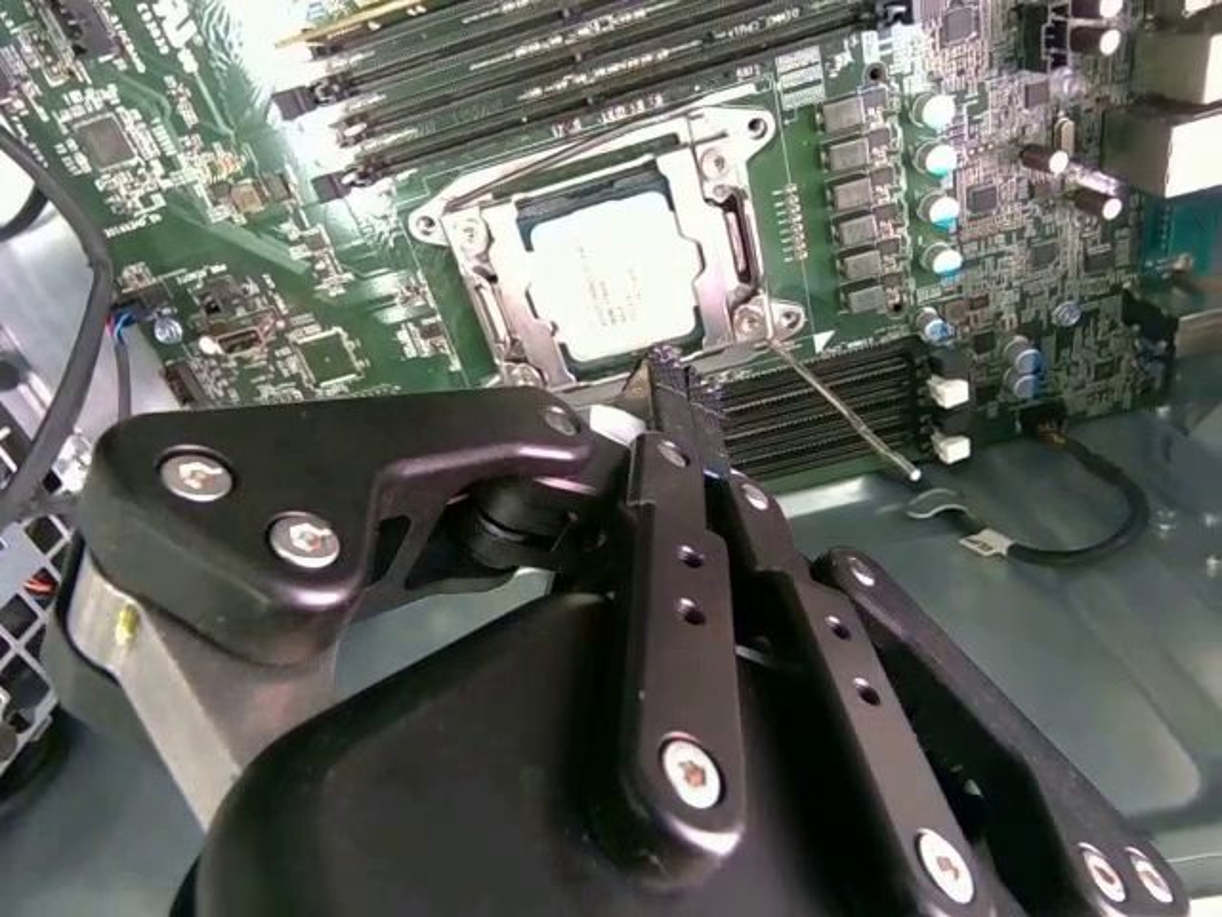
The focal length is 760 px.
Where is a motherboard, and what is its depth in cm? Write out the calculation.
Position in the image: (350, 199)
Endpoints: (109, 240), (1173, 240)
Span in the image = 1173 − 109 = 1064 px
Physical span ≈ 30.1 cm
Distance = focal length × physical span ÷ span in the image = 760 × 30.1 ÷ 1064 = 21.5 cm
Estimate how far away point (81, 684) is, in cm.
7.9
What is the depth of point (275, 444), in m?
0.080
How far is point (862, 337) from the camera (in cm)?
23.1
